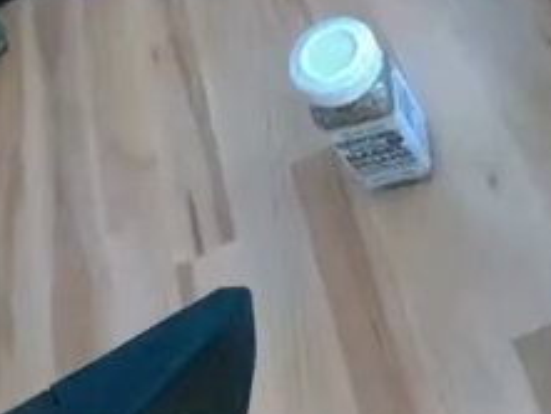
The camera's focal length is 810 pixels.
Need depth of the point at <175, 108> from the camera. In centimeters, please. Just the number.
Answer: 57.2
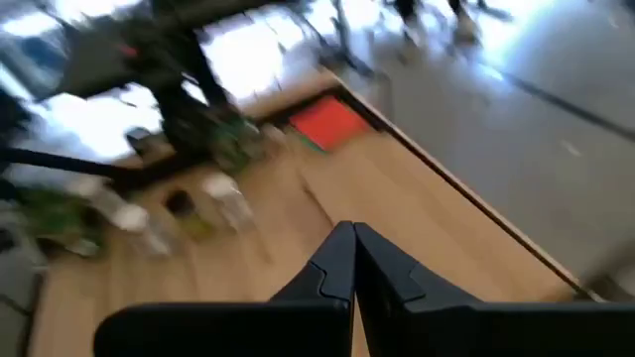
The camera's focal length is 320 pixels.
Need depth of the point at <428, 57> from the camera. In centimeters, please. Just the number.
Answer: 246.9
